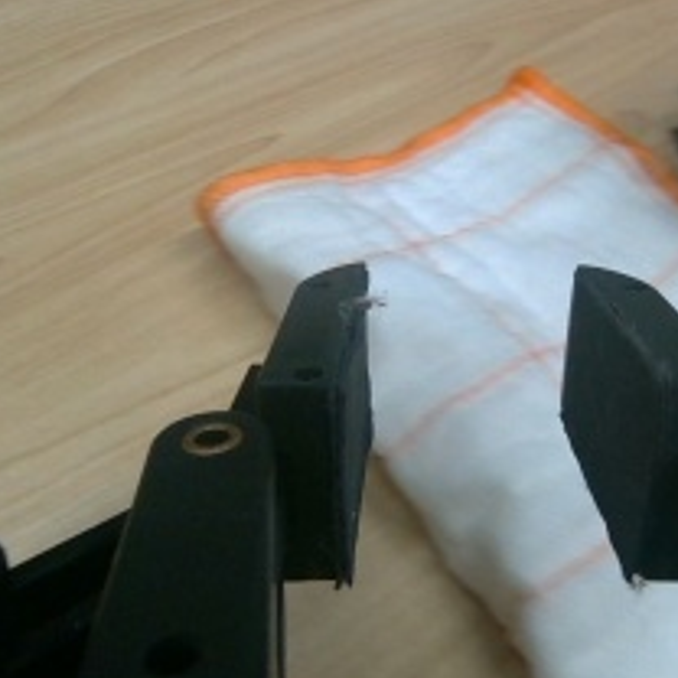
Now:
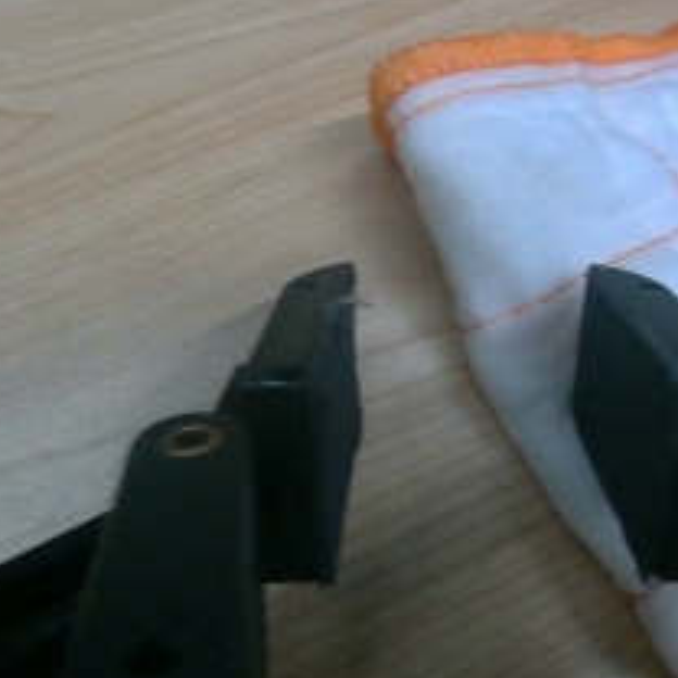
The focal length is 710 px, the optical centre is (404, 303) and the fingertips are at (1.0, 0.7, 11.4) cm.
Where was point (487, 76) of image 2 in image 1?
[265, 188]
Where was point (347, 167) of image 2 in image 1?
[197, 262]
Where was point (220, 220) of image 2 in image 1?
[117, 305]
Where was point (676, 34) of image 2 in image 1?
[403, 149]
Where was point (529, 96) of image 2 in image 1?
[300, 200]
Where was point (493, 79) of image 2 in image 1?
[276, 194]
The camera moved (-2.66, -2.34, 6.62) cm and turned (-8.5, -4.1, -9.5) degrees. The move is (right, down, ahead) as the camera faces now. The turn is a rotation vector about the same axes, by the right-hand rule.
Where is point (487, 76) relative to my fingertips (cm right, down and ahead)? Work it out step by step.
In image 1: (265, 188)
Lens distortion: small
With the camera's turn undone = (265, 188) rotated by (8.5, 4.1, 9.5) degrees = (343, 61)
Shift in x = 343 - 487 = -144 px
Pixels from centre = 343 - 404 = -61 px
Depth = (focal length * move right - pixels from centre * move ahead) / shift = (710 * (-2.66) - (-61) * 6.62) / (-144) = (-1888.6 - (-403.82)) / (-144) = -1484.78 / (-144) = 10.3 cm
Right of the camera = (x - centre x) * depth / focal length = (487 - 404) * 10.3 / 710 = 1.2 cm
Down from the camera = (y - centre y) * depth / focal length = (76 - 303) * 10.3 / 710 = -3.3 cm
From the fingertips = (right, down, depth) - fingertips = (1.2, -3.3, 10.3) - (1.0, 0.7, 11.4) = (0.2, -4.0, -1.1) cm
Would closing now pinch that exact spot? no
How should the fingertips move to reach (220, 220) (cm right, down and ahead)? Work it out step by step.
In image 1: (117, 305)
Lens distortion: small
With the camera's turn undone = (117, 305) rotated by (8.5, 4.1, 9.5) degrees = (183, 158)
Shift in y = 158 - 220 = -62 px
Pixels from centre = 158 - 303 = -145 px
Depth = (focal length * move down - pixels from centre * move ahead) / shift = (710 * (-2.34) - (-145) * 6.62) / (-62) = (-1661.4 - (-959.9)) / (-62) = -701.5 / (-62) = 11.3 cm
Right of the camera = (x - centre x) * depth / focal length = (220 - 404) * 11.3 / 710 = -2.9 cm
Down from the camera = (y - centre y) * depth / focal length = (220 - 303) * 11.3 / 710 = -1.3 cm
From the fingertips = (right, down, depth) - fingertips = (-2.9, -1.3, 11.3) - (1.0, 0.7, 11.4) = (-3.9, -2.0, -0.1) cm
Would closing now pinch that exact spot? no
